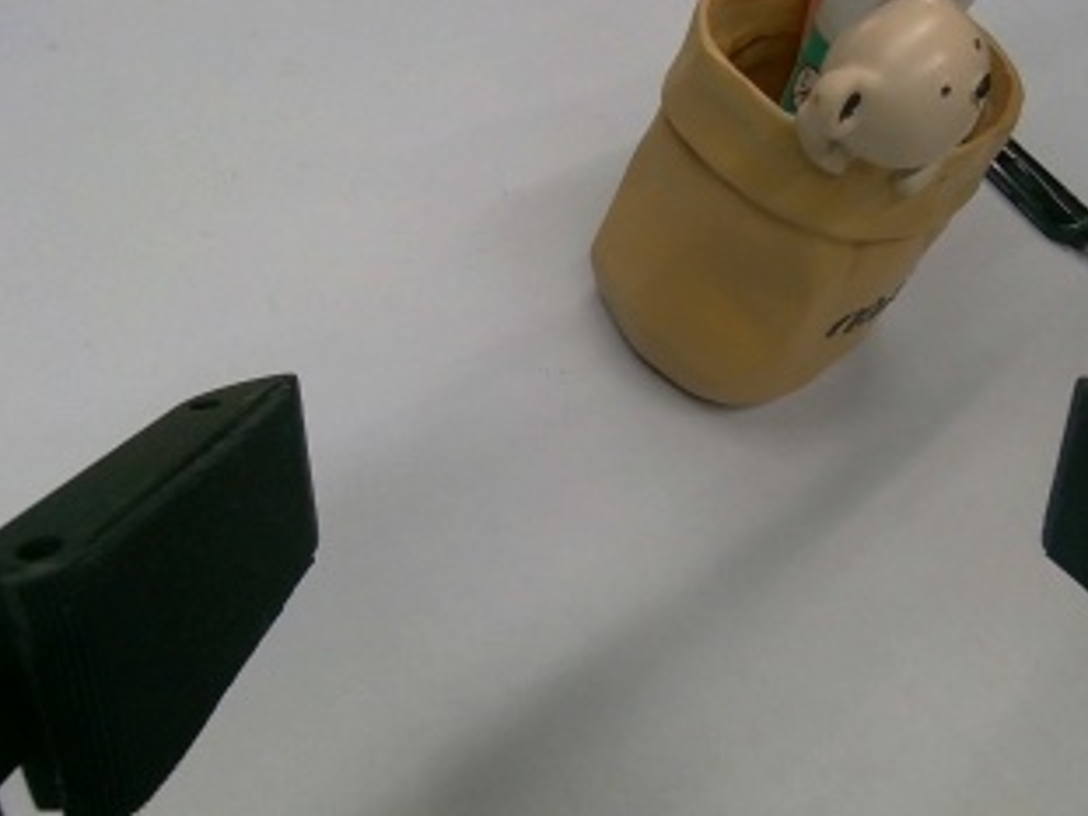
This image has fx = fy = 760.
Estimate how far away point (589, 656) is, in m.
0.155
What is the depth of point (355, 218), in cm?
20.7
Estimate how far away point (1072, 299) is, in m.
0.249
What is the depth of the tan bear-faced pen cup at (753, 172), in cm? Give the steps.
True span ≈ 6.5 cm
Edges: (650, 126), (925, 250)
Span in pixels = √((925 - 650)² + (250 - 126)²) = 302 px
Depth = focal length × true span / span in pixels = 760 × 6.5 / 302 = 16.4 cm
